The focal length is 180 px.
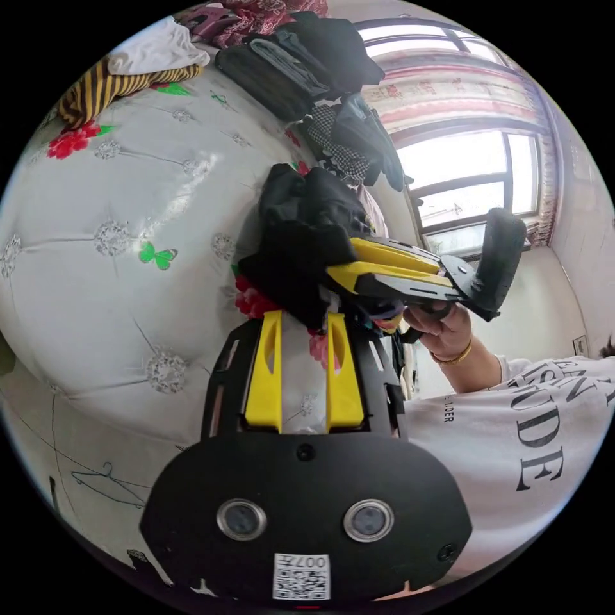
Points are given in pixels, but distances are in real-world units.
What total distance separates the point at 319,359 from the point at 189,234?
28.7cm

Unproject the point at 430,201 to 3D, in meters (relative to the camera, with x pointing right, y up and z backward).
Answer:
(1.681, 1.545, -1.895)

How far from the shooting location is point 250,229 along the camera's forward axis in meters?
0.245

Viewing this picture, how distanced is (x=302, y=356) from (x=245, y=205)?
25.9 cm

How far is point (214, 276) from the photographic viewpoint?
0.188 m

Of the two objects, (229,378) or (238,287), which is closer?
(229,378)

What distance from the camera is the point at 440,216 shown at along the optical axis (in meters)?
2.005

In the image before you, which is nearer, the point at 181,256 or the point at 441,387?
the point at 181,256

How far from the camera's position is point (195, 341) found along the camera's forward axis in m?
0.154

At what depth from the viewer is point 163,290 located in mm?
136

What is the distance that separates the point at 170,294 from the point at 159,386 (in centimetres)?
8.6

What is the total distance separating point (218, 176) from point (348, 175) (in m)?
0.558

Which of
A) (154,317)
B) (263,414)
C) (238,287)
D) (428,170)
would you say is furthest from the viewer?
(428,170)

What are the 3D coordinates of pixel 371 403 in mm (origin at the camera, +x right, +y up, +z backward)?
(26, -38, -67)

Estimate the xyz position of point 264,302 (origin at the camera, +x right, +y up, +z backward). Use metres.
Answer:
(-0.061, 0.013, -0.236)

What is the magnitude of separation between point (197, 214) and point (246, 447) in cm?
23.7

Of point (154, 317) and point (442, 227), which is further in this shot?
point (442, 227)

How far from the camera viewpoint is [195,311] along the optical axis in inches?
6.34

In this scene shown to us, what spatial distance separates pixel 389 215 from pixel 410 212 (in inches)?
12.31

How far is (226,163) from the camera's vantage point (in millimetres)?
214

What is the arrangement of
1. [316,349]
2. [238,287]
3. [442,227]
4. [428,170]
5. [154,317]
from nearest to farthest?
[154,317], [238,287], [316,349], [428,170], [442,227]

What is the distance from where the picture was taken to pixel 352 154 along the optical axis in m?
0.489

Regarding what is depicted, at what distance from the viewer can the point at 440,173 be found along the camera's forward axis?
59.06 inches
